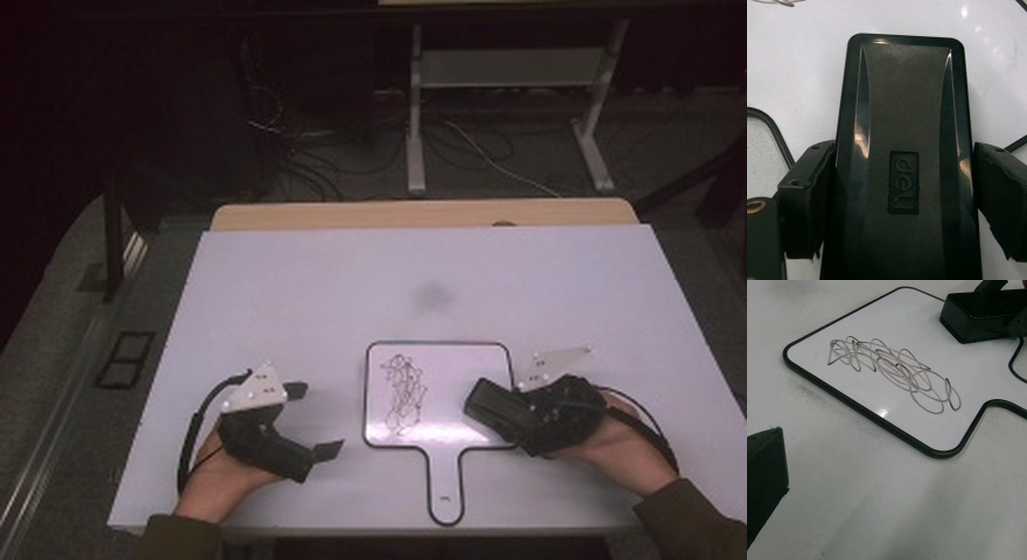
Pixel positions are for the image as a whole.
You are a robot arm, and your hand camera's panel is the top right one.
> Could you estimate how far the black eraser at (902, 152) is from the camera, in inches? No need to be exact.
3 in
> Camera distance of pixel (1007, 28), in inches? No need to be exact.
6 in
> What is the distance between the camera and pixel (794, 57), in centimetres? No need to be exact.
13 cm
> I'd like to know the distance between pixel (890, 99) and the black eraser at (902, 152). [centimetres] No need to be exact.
2 cm
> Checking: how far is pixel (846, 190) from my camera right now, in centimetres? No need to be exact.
8 cm
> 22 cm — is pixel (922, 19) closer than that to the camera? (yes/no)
Yes
